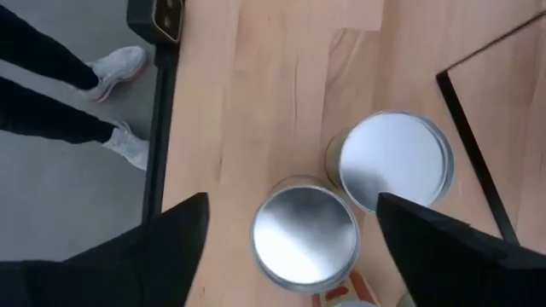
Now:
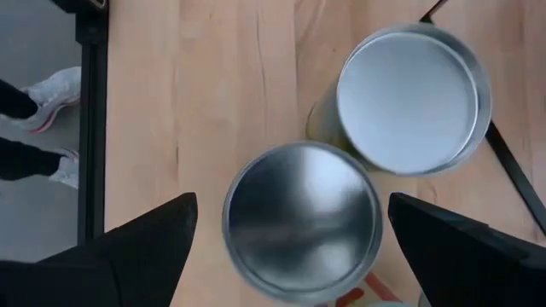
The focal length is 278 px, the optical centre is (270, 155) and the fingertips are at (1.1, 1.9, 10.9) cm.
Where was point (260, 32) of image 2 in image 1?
[298, 71]
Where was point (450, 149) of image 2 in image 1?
[426, 194]
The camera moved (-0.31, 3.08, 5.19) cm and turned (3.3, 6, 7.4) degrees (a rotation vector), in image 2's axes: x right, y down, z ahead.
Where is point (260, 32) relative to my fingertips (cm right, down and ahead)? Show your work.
In image 1: (298, 71)
Lens distortion: small
Without the rotation = (298, 71) rotated by (-3.3, -6, -7.4) degrees = (259, 87)
Shift in y = 87 - 32 = 55 px
Pixels from centre = 87 - 155 = -68 px
Depth = (focal length * move down - pixels from centre * move ahead) / shift = (278 * 3.08 - (-68) * 5.19) / 55 = (856.24 - (-352.92)) / 55 = 1209.16 / 55 = 22.0 cm
Right of the camera = (x - centre x) * depth / focal length = (260 - 270) * 22.0 / 278 = -0.8 cm
Down from the camera = (y - centre y) * depth / focal length = (32 - 155) * 22.0 / 278 = -9.7 cm
Offset = (right, down, depth) - fingertips = (-0.8, -9.7, 22.0) - (1.1, 1.9, 10.9) = (-1.9, -11.6, 11.1) cm
Is that point where the fingertips would close? no
